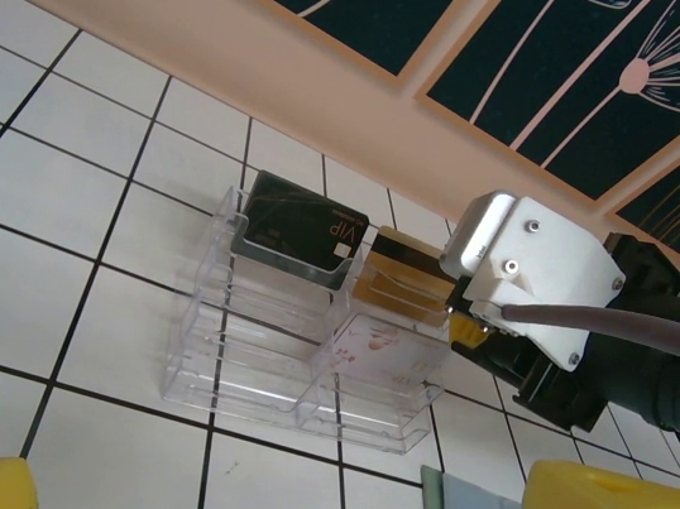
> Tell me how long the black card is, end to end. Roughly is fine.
3 inches
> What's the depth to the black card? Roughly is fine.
12 inches
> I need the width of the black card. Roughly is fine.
2 inches
